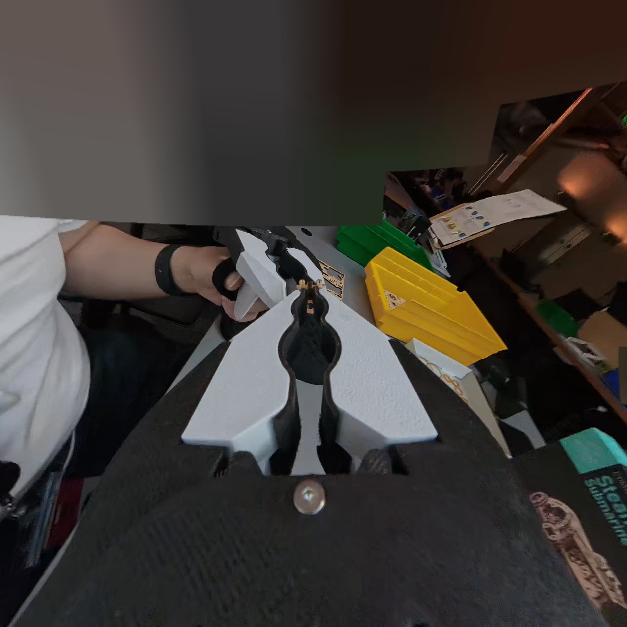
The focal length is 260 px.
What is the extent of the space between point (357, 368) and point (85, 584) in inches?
2.75

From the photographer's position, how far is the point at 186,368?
0.953 ft

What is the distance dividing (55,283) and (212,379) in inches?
10.97

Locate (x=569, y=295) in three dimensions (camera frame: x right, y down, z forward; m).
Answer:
(3.141, -0.218, 3.225)

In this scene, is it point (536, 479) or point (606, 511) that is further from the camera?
point (536, 479)

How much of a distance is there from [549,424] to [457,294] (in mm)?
1641

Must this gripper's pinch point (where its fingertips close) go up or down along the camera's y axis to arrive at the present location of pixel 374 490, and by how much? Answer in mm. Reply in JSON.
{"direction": "down", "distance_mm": 48}

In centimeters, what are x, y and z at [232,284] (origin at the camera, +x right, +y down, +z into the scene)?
(-6.9, -2.4, 22.4)

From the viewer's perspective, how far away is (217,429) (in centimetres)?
6.6

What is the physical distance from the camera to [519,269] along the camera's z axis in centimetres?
218.0

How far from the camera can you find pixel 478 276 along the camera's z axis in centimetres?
327.3

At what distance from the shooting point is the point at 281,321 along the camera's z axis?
10.6 centimetres

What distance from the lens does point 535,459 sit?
13.72 inches

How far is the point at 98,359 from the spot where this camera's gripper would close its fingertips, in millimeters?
368

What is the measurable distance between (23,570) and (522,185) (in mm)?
6809

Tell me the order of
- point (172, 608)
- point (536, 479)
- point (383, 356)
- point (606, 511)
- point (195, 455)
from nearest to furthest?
point (172, 608)
point (195, 455)
point (383, 356)
point (606, 511)
point (536, 479)

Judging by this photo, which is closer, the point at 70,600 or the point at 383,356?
the point at 70,600

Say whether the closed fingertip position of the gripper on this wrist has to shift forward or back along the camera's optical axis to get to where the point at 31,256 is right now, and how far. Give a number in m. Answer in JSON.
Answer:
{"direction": "forward", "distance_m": 0.069}

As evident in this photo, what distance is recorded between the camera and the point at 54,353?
25.4cm

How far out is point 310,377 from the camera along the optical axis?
0.35 metres

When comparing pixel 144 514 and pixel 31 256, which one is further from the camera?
pixel 31 256

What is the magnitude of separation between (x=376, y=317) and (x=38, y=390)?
0.50 meters

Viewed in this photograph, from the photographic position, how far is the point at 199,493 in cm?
5.1

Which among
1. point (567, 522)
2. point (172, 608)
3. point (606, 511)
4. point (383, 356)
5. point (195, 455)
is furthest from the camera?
point (567, 522)

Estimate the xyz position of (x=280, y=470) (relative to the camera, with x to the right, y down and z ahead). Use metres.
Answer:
(-0.032, 0.153, 0.257)

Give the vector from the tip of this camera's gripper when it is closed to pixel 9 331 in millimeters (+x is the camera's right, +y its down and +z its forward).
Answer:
(-237, 28, 54)
